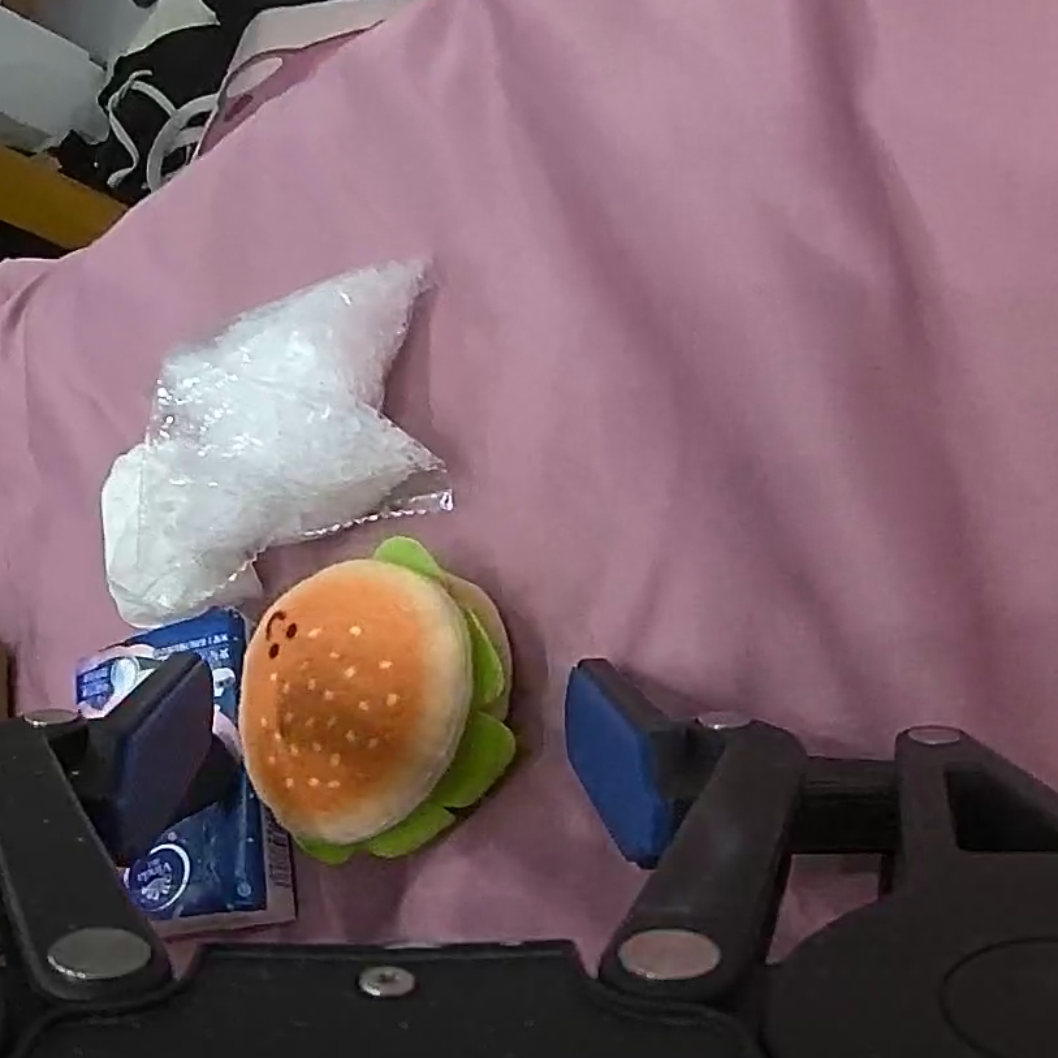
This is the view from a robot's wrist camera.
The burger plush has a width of 2 inches.
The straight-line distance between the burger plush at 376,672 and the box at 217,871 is 3 inches.
